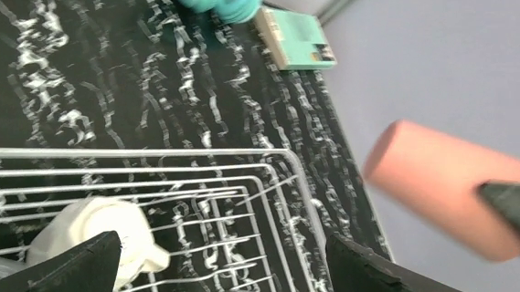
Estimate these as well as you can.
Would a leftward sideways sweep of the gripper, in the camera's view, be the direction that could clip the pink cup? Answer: No.
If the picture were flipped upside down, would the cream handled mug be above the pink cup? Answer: Yes.
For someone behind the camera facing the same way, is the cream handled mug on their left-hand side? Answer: Yes.
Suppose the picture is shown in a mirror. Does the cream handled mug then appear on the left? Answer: No.
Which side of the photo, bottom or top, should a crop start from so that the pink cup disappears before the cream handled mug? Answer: Top.
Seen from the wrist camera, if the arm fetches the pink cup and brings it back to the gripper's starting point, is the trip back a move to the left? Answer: Yes.
